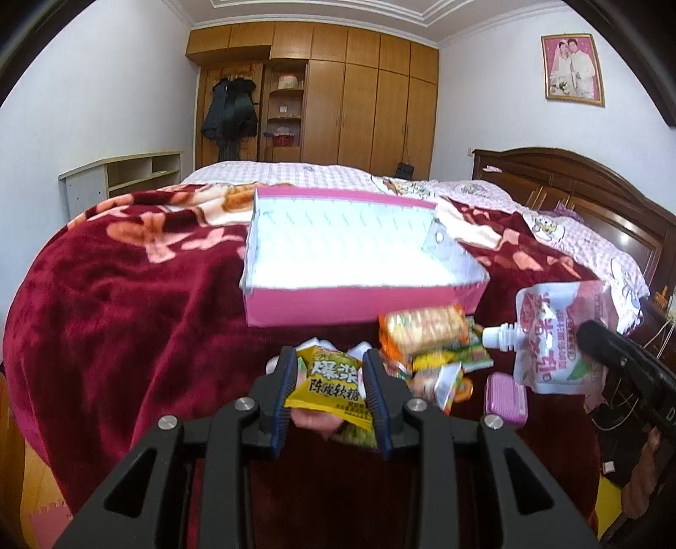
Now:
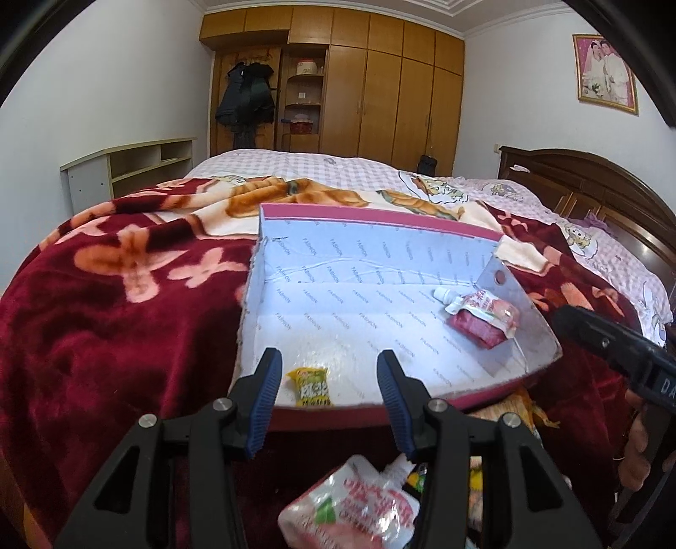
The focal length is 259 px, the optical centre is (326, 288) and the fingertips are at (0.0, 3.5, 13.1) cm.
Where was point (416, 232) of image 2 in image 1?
[366, 205]
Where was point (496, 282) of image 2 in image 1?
[436, 241]
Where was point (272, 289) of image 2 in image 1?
[263, 252]
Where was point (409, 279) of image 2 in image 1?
[366, 242]
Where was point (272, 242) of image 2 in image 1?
[263, 215]
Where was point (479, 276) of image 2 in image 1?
[424, 240]
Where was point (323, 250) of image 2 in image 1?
[299, 221]
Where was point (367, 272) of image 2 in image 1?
[332, 237]
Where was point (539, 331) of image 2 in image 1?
[471, 268]
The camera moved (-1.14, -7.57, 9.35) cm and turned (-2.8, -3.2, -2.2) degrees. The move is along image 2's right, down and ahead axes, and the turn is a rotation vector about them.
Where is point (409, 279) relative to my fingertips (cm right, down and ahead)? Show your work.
In image 1: (366, 242)
Lens distortion: small
Corrected for the turn = (366, 242) rotated by (2.8, 3.2, 2.2) degrees = (383, 230)
Shift in y = 230 - 279 = -49 px
Pixels from centre = 230 - 288 = -58 px
Depth = (focal length * move down - pixels from centre * move ahead) / shift = (259 * (-7.57) - (-58) * 9.35) / (-49) = (-1960.63 - (-542.3)) / (-49) = -1418.33 / (-49) = 28.9 cm
Right of the camera ≈ 9.6 cm
Down from the camera ≈ -1.1 cm
From the fingertips = (right, down, depth) - fingertips = (9.6, -1.1, 28.9) - (0.0, 3.5, 13.1) = (9.6, -4.6, 15.8) cm
Would the fingertips close on that exact spot? no
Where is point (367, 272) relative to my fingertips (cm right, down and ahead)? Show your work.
In image 1: (332, 237)
Lens distortion: small
Corrected for the turn = (332, 237) rotated by (2.8, 3.2, 2.2) degrees = (349, 224)
Shift in y = 224 - 272 = -48 px
Pixels from centre = 224 - 288 = -64 px
Depth = (focal length * move down - pixels from centre * move ahead) / shift = (259 * (-7.57) - (-64) * 9.35) / (-48) = (-1960.63 - (-598.4)) / (-48) = -1362.23 / (-48) = 28.4 cm
Right of the camera = (x - centre x) * depth / focal length = (367 - 326) * 28.4 / 259 = 4.5 cm
Down from the camera = (y - centre y) * depth / focal length = (272 - 288) * 28.4 / 259 = -1.8 cm
From the fingertips = (right, down, depth) - fingertips = (4.5, -1.8, 28.4) - (0.0, 3.5, 13.1) = (4.5, -5.3, 15.3) cm
Would the fingertips close on that exact spot? no
